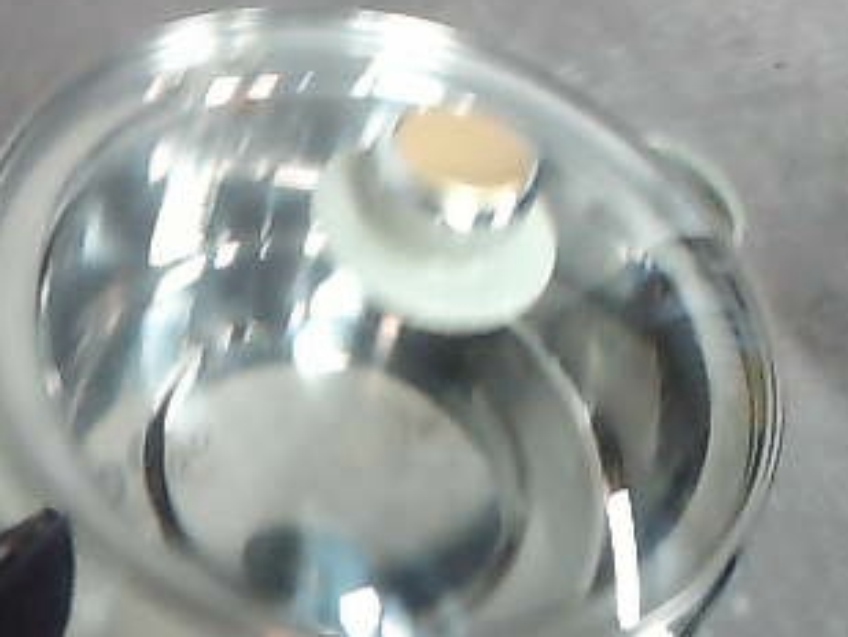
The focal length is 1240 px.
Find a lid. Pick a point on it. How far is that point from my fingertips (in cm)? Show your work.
Where the fingertips would meet: at (490, 544), depth ≈ 13.3 cm
Lid: at (366, 344), depth ≈ 49.8 cm
Ahead = object depth − fingertip depth = 49.8 − 13.3 = 36.5 cm
Right of the fingertips ≈ -5.0 cm
Down from the fingertips ≈ -0.6 cm
Distance = √(ahead² + right² + down²) = √(36.5² + (-5.0)² + (-0.6)²) = 36.8 cm
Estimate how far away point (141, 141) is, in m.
0.391
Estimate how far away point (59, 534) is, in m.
0.127
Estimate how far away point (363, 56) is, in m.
0.438
